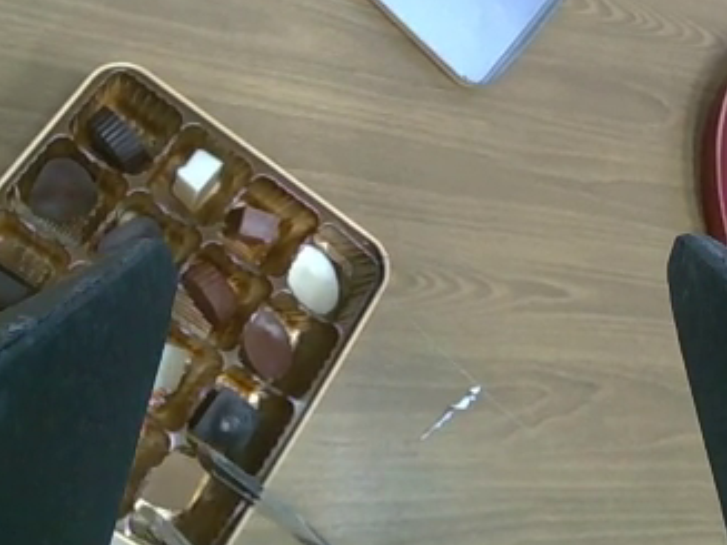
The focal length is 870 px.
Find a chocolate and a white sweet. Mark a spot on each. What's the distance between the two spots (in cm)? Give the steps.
Chocolate: at (116, 141), depth: about 43.8 cm
White sweet: at (314, 281), depth: about 46.5 cm
Difference across the image: about 12.2 cm
Depth difference = 46.5 - 43.8 = 2.7 cm
Distance = sqrt(difference across the image^2 + depth difference^2) = sqrt(12.2^2 + 2.7^2) = 12.5 cm
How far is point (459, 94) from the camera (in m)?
0.569
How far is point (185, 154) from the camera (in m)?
0.451
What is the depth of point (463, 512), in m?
0.507
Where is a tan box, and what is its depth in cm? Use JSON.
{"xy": [250, 341], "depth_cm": 44.2}
